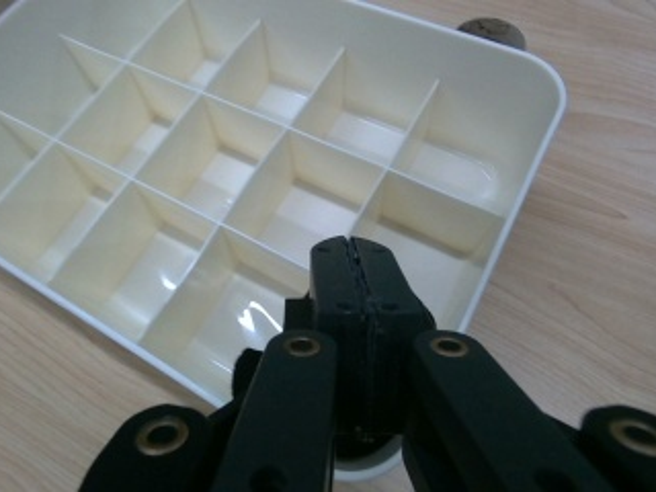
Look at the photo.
pixel (x=234, y=23) behind pixel (x=505, y=277) (depth)	39 millimetres
pixel (x=599, y=50) behind pixel (x=335, y=224) (depth)	45 millimetres
pixel (x=523, y=42) behind pixel (x=503, y=162) (depth)	55 millimetres
pixel (x=599, y=50) ↔ pixel (x=505, y=277) distance	182 millimetres
depth reading for pixel (x=618, y=290)	237 millimetres
